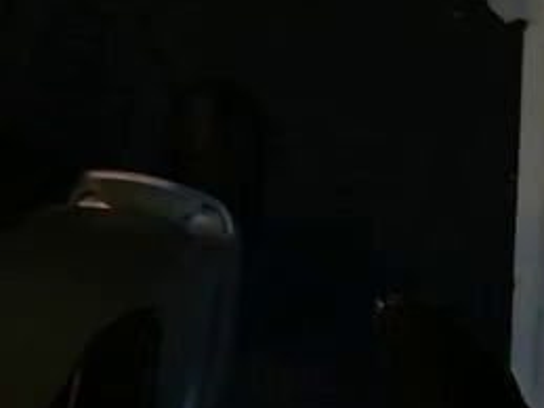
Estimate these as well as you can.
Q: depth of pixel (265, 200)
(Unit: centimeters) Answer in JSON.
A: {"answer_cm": 64.7}
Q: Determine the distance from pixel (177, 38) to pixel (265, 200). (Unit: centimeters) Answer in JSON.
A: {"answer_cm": 13.8}
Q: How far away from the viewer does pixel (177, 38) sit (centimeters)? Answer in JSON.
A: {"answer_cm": 62.3}
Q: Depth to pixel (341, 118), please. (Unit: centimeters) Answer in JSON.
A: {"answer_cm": 63.9}
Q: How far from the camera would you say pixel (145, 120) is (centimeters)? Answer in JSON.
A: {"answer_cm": 63.2}
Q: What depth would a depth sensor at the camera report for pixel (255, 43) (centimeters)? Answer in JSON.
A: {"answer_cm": 62.6}
